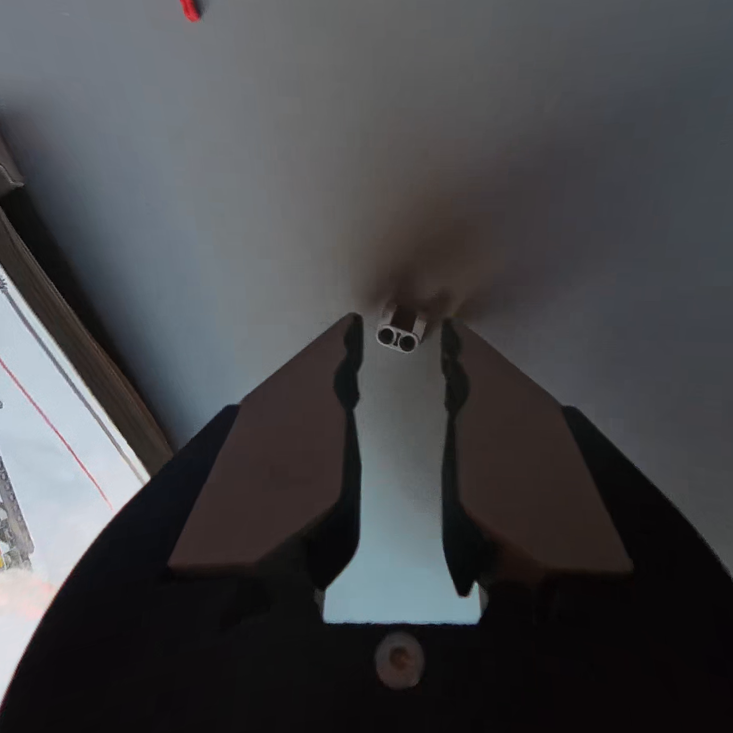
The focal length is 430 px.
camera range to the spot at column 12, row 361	0.167 metres
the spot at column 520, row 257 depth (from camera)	0.145 metres
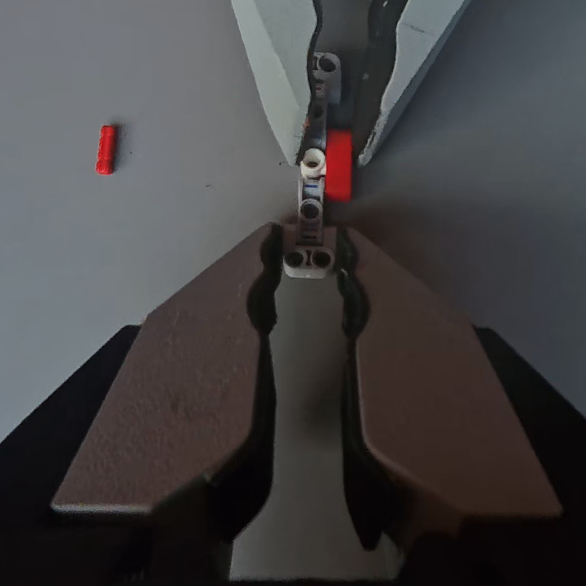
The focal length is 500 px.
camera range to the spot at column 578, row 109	0.158 metres
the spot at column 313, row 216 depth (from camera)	0.154 metres
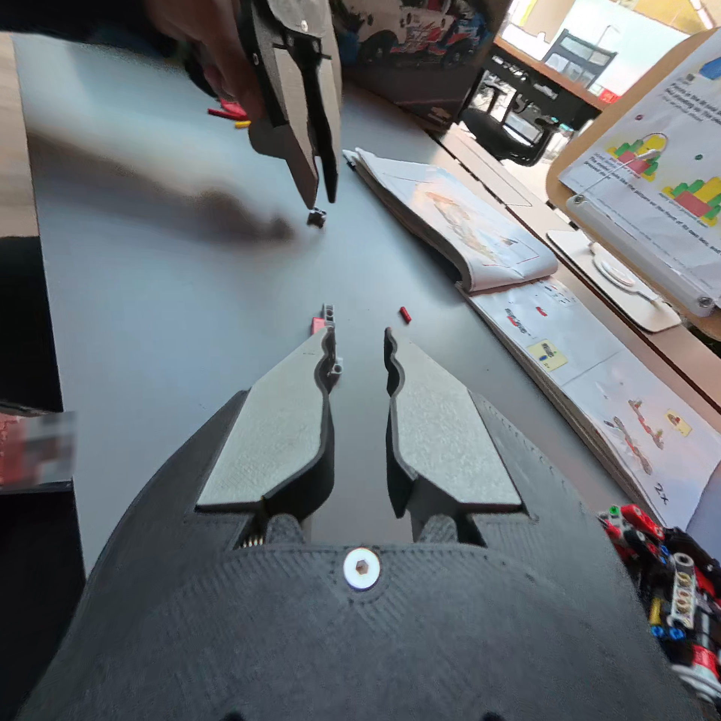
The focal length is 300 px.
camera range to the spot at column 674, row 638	0.139 metres
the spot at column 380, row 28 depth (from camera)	0.555 metres
